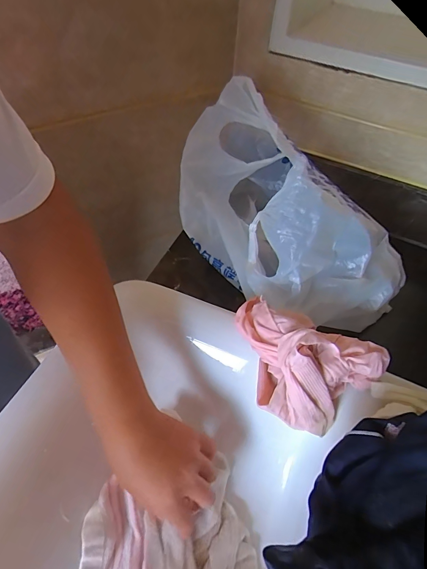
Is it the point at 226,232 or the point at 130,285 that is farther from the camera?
the point at 226,232

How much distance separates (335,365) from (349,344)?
0.03m

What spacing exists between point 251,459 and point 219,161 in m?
0.41

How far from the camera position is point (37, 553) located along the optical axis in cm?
32.6

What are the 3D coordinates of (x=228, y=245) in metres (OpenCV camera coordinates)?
(0.021, -0.057, 0.473)

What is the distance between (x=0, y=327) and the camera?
1.478 ft

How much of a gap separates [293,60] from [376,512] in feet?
1.96

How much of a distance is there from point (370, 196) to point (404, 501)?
512mm

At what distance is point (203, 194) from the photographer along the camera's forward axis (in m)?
0.50

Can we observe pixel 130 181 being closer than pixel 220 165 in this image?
No

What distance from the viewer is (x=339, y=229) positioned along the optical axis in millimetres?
378

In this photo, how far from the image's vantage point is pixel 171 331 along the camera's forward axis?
1.286 ft

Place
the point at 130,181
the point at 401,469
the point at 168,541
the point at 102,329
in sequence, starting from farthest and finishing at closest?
the point at 130,181 > the point at 168,541 > the point at 102,329 > the point at 401,469

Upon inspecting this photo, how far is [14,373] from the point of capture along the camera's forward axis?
48.8 centimetres

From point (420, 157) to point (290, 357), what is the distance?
0.48 m

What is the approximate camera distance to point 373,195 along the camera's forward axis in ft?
1.92

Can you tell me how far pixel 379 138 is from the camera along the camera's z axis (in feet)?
1.84

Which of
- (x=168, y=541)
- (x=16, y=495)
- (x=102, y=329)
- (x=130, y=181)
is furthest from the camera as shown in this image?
(x=130, y=181)

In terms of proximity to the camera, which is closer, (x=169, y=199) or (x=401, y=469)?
(x=401, y=469)

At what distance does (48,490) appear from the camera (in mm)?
360

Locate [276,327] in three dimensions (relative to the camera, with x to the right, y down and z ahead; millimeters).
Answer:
(62, 42, 316)

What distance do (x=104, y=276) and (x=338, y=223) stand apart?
0.860 feet

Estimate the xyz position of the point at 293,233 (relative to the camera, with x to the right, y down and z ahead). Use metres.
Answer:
(0.085, -0.054, 0.346)
